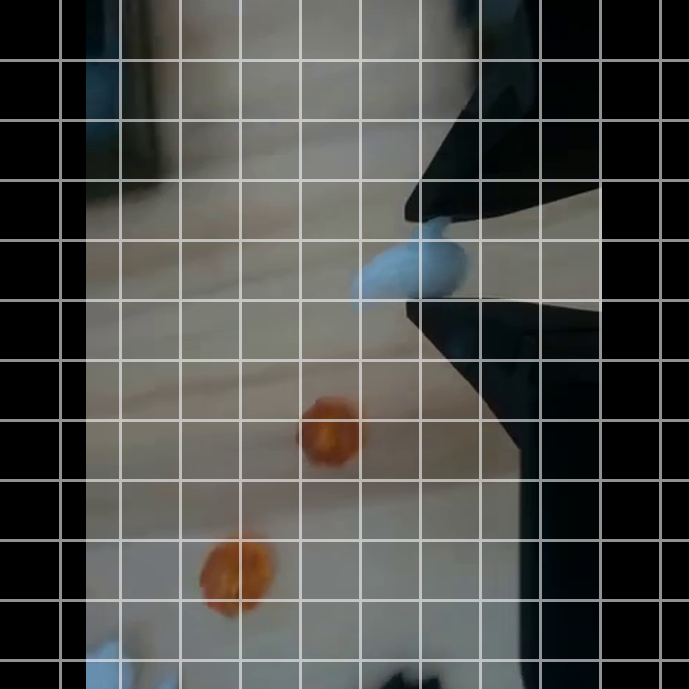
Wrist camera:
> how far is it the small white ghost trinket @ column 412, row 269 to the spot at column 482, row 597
11.7 cm
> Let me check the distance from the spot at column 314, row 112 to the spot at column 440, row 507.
16.5 cm
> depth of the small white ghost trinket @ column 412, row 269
10.8 cm
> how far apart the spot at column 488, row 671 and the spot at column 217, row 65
25.9 cm
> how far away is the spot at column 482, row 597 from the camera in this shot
16.0 cm
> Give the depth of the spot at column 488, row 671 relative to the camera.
15.6 cm
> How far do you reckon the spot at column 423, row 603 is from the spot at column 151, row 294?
15.2 cm
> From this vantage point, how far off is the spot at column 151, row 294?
19.1 cm
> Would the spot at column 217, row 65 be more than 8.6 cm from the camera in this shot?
yes
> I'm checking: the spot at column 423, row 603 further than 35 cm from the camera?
no
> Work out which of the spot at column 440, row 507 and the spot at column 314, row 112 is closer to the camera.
the spot at column 440, row 507
